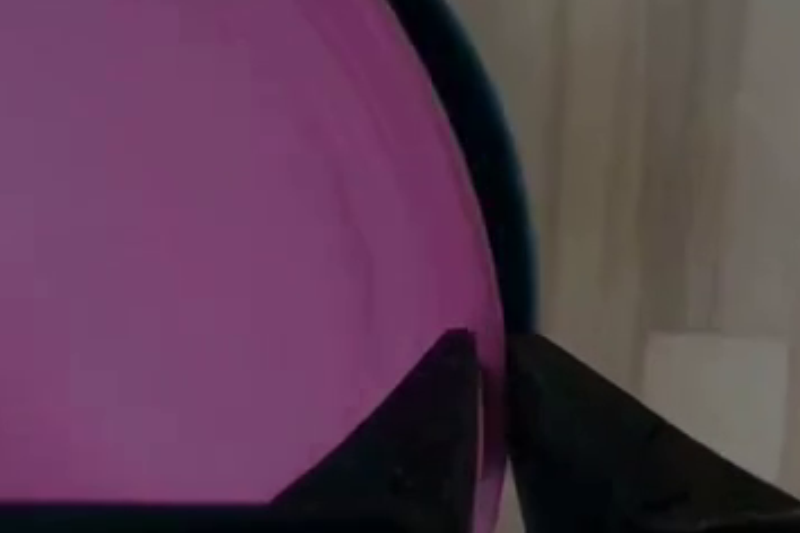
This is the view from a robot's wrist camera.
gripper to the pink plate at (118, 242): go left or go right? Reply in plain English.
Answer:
My answer: left.
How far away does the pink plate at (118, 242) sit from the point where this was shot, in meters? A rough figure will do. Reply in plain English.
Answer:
0.15m or so.
